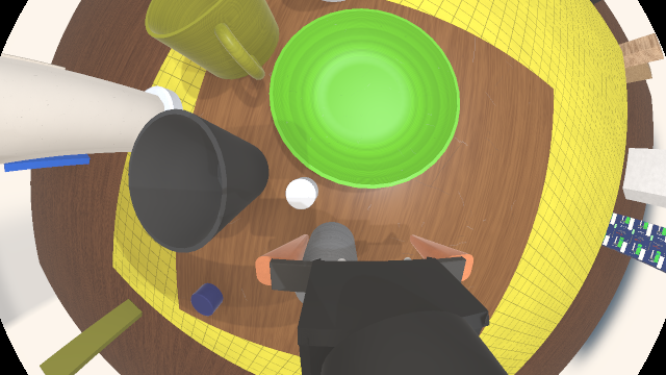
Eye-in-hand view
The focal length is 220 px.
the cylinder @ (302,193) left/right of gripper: left
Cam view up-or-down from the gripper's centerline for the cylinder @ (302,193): up
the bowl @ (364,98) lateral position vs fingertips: right: 0.007 metres
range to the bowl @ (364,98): 0.194 metres
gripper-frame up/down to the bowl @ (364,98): up: 0.121 metres
